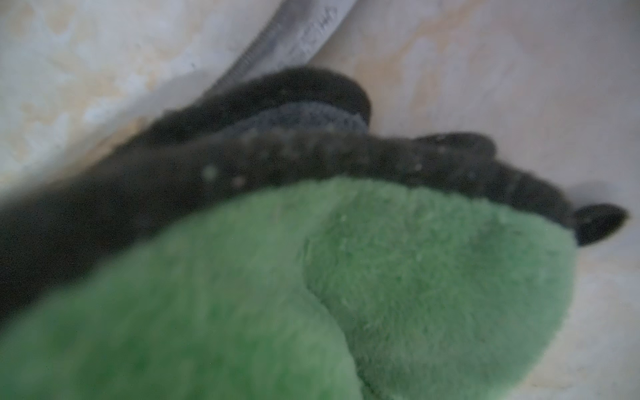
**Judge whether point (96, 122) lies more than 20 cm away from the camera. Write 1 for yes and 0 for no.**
0

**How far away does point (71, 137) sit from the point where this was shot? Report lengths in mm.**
Approx. 98 mm

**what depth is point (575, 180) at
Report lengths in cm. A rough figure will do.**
Approx. 7 cm

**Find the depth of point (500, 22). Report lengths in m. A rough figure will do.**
Approx. 0.06 m

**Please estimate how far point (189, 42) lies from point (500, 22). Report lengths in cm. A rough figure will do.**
Approx. 10 cm

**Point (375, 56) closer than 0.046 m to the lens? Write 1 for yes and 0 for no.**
0

